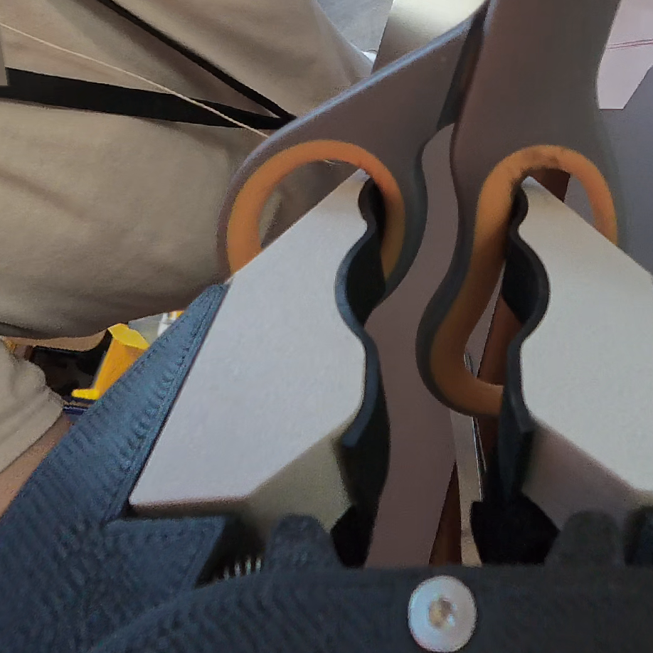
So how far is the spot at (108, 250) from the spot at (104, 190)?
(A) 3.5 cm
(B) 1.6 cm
(A)
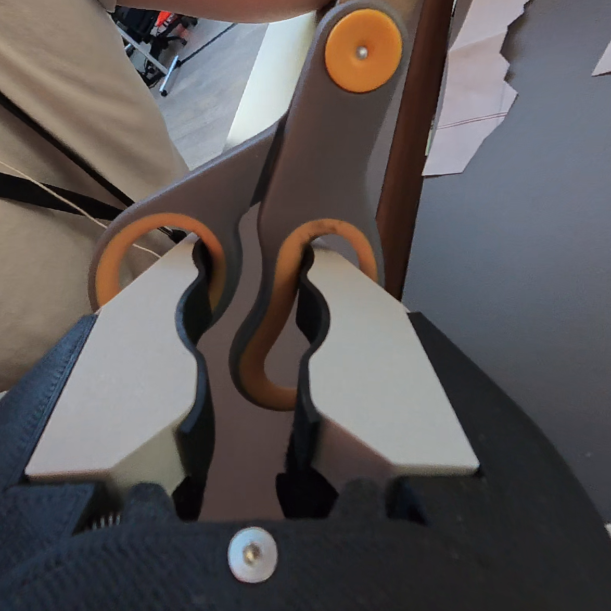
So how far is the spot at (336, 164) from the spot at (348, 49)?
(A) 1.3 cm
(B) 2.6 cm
(B)
